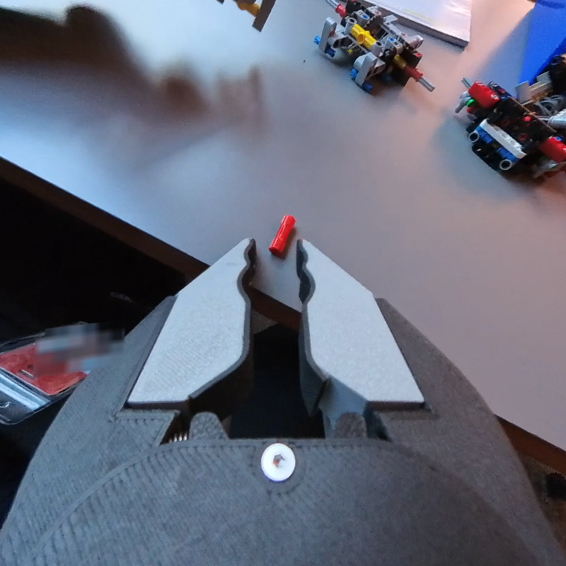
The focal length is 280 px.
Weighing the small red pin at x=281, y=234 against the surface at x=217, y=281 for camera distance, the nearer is the surface at x=217, y=281.
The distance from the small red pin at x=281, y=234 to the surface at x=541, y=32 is 0.378 m.
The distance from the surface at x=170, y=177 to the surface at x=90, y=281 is 0.135 m.
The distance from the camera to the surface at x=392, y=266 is 0.165 m.
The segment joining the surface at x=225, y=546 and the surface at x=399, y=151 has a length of 0.233 m.
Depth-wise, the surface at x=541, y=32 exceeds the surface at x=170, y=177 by 0.122 m.
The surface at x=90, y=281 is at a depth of 0.234 m.
